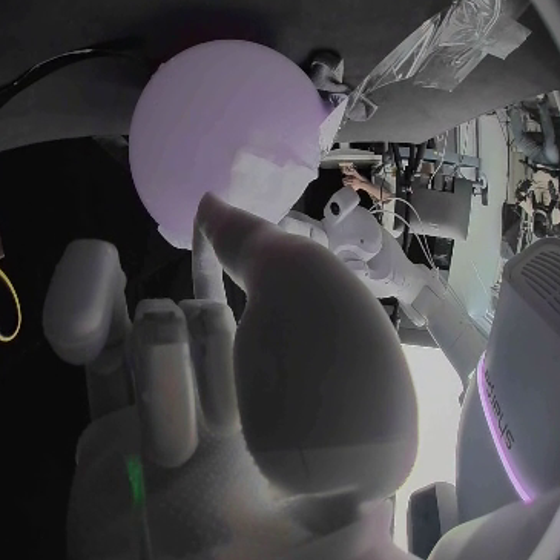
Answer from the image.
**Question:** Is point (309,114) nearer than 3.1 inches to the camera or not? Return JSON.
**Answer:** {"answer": false}

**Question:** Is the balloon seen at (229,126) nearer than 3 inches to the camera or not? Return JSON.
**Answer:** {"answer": false}

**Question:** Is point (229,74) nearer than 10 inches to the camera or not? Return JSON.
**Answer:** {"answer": true}

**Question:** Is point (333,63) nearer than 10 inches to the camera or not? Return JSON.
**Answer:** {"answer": true}

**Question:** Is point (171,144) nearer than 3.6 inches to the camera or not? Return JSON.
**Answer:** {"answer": false}

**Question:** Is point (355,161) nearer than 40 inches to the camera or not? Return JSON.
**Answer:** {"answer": false}

